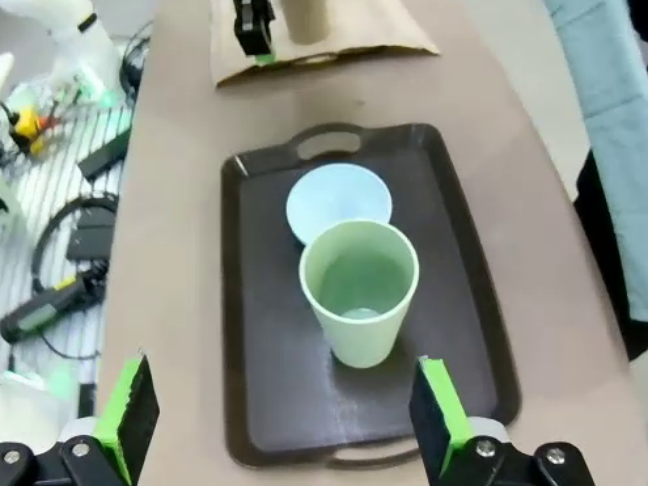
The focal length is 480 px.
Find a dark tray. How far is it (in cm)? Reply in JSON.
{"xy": [299, 406], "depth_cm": 45.0}
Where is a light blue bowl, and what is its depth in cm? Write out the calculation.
Location: (337, 193)
Endpoints: (287, 212), (385, 185)
Size in pixels = √((385 − 287)² + (212 − 185)²) = 102 px
True size ≈ 11.2 cm
Distance = focal length × true size ÷ size in pixels = 480 × 11.2 ÷ 102 = 52.7 cm
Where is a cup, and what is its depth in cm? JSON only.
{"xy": [359, 267], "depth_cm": 40.9}
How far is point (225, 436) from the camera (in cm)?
42.7
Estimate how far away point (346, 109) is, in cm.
66.1
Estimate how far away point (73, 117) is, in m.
1.00
